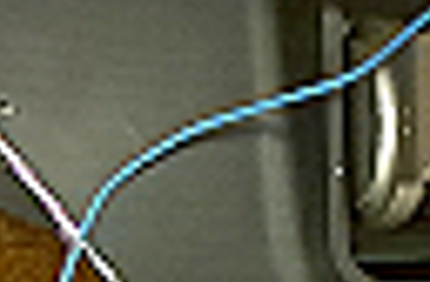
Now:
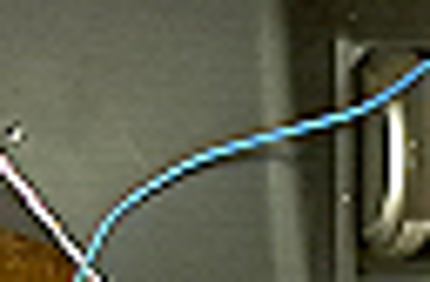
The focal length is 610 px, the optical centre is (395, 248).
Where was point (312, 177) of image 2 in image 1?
[304, 150]
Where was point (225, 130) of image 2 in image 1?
[215, 103]
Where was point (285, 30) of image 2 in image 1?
[274, 4]
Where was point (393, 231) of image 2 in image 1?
[386, 196]
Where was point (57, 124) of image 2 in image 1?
[49, 99]
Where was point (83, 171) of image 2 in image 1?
[77, 146]
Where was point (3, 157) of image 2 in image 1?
out of view
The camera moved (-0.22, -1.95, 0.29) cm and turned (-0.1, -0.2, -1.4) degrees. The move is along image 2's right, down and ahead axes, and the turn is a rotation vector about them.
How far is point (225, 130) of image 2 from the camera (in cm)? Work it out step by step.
Match in image 1: (215, 103)
Lens distortion: small
Without the rotation = (215, 103) rotated by (0.1, 0.2, 1.4) degrees = (221, 98)
Disparity in y = 98 - 130 = -32 px
Pixels from centre = 98 - 248 = -150 px
Depth = (focal length * move down - pixels from centre * move ahead) / disparity = (610 * (-1.95) - (-150) * 0.29) / (-32) = (-1189.5 - (-43.5)) / (-32) = -1146 / (-32) = 35.8 cm
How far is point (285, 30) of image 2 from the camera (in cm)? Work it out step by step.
Match in image 1: (274, 4)
Lens distortion: small
Without the rotation = (274, 4) rotated by (0.1, 0.2, 1.4) degrees = (282, 0)
Disparity in y = 0 - 30 = -30 px
Pixels from centre = 0 - 248 = -248 px
Depth = (focal length * move down - pixels from centre * move ahead) / disparity = (610 * (-1.95) - (-248) * 0.29) / (-30) = (-1189.5 - (-71.92)) / (-30) = -1117.58 / (-30) = 37.3 cm
